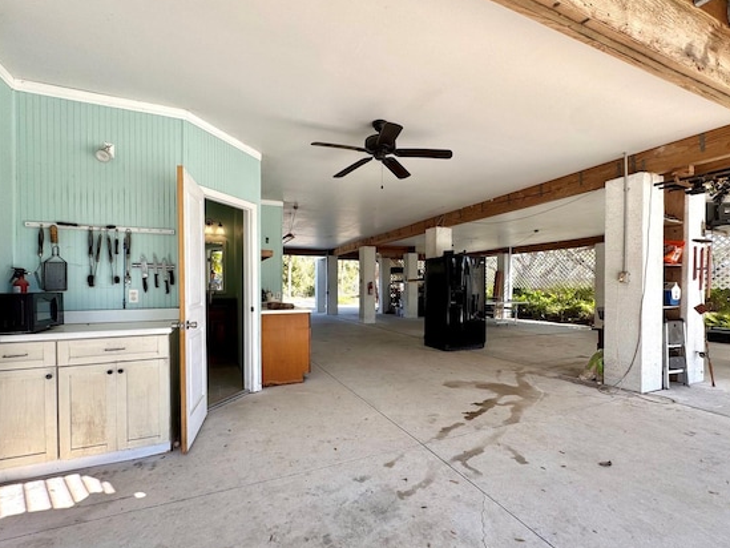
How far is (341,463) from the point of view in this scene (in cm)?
228

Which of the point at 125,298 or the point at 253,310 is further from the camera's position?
the point at 253,310

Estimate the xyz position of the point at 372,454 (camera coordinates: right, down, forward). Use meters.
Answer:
(0.06, 1.26, 2.41)

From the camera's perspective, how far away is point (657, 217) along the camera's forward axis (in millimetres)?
3954

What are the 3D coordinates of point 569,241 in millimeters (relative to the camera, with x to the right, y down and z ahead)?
(6358, -986, 10978)

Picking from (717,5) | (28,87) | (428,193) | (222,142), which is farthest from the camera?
(428,193)

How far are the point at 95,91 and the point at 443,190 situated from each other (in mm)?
4442

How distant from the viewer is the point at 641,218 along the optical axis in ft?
12.8

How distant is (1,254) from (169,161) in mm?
1332

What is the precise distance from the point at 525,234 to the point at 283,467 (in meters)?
9.41

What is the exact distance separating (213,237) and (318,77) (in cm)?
462

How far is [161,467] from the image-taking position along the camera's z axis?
2.24 m

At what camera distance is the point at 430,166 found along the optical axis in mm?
4554

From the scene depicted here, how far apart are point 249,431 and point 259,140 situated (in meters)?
2.81

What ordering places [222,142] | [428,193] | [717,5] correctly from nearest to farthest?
[717,5]
[222,142]
[428,193]

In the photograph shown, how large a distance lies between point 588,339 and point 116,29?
869 centimetres

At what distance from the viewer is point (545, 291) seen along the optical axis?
12.9 meters

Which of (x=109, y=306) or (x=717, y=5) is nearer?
(x=717, y=5)

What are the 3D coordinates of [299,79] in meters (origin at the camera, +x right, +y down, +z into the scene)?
(-0.47, -1.40, 2.60)

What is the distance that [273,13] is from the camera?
1997 mm

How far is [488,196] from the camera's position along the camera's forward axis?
19.9 ft

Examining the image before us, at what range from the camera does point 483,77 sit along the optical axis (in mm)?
2595
